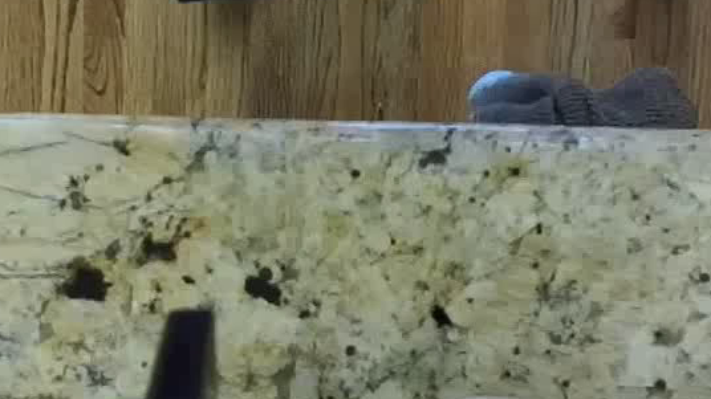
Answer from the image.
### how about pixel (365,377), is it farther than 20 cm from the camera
Yes.

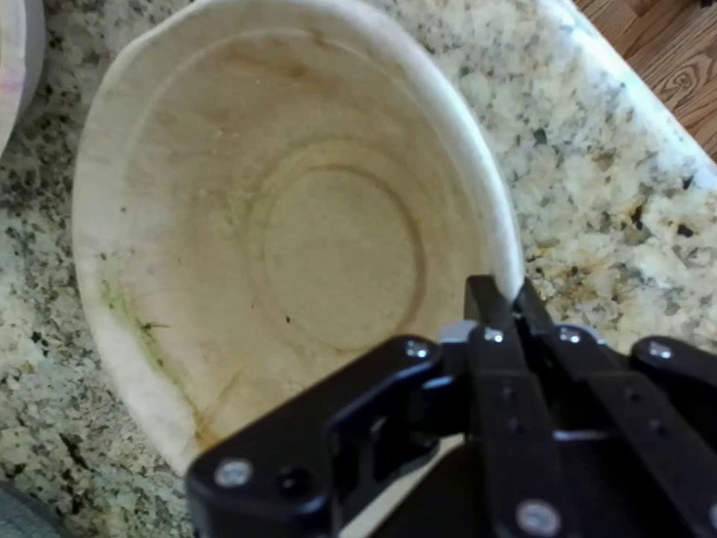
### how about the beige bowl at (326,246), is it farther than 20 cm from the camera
Yes.

